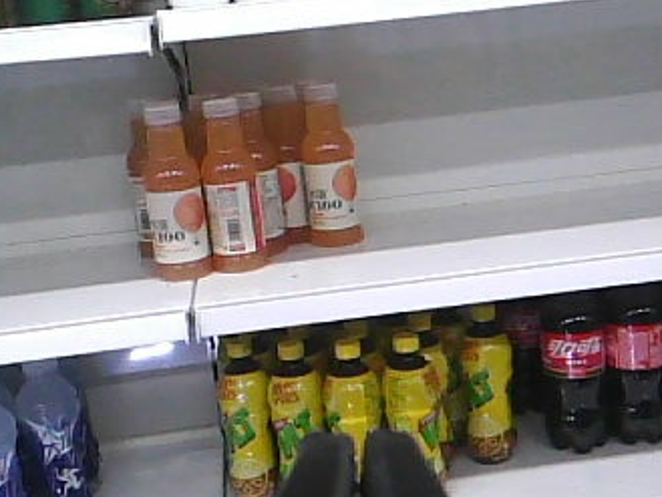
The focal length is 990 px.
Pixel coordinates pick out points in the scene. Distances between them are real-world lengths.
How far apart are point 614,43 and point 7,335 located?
0.860 m

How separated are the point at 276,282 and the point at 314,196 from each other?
0.522 ft

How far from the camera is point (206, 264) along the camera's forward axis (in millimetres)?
1133

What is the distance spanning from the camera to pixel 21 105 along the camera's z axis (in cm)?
129.0

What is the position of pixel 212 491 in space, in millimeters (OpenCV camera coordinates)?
(-150, 307, 1256)

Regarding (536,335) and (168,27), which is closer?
(168,27)

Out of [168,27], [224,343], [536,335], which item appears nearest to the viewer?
[168,27]

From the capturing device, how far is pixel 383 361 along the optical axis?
1160 mm

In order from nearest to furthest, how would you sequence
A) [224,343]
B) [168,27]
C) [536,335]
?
[168,27]
[224,343]
[536,335]

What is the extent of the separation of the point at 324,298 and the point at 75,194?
45.9cm

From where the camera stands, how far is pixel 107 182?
4.337 ft

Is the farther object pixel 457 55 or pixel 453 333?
pixel 457 55

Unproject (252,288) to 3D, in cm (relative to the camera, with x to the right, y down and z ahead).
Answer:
(-8.4, 4.4, 106.4)

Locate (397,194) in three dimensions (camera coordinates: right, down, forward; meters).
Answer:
(0.090, -0.074, 1.362)

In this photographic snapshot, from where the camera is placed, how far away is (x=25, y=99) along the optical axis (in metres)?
1.288

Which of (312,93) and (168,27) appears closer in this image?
(168,27)

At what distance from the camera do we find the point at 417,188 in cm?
136.2

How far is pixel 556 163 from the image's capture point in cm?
137.0

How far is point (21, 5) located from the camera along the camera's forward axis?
120.7cm

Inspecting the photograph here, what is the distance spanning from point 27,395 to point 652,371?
749 millimetres

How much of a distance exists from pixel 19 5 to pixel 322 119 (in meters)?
0.391

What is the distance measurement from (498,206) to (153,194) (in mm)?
476

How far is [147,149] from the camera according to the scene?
1.108 metres
